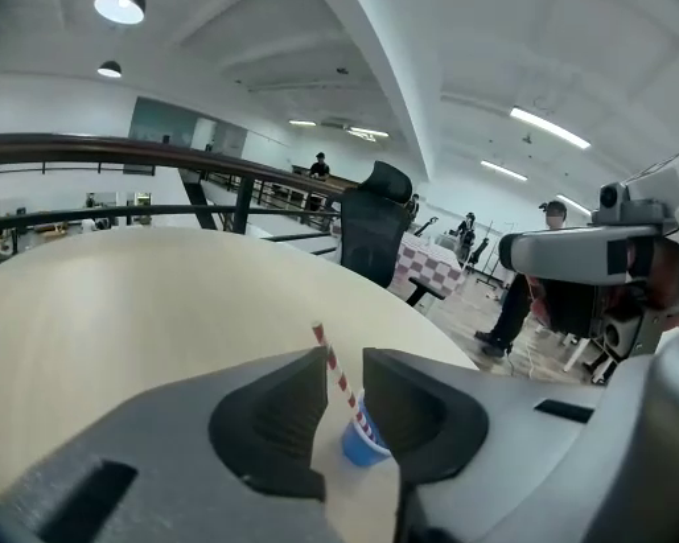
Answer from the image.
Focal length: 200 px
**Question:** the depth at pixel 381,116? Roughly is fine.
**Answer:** 4.6 m.

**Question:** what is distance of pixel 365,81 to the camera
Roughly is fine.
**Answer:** Somewhere near 3.2 m.

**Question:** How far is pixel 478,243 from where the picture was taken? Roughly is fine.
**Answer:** I'd estimate 5.2 m.

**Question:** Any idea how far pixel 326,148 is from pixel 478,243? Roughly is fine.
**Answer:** It comes to 5.7 m.

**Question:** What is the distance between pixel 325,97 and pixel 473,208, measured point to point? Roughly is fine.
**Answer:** Around 5.3 m.

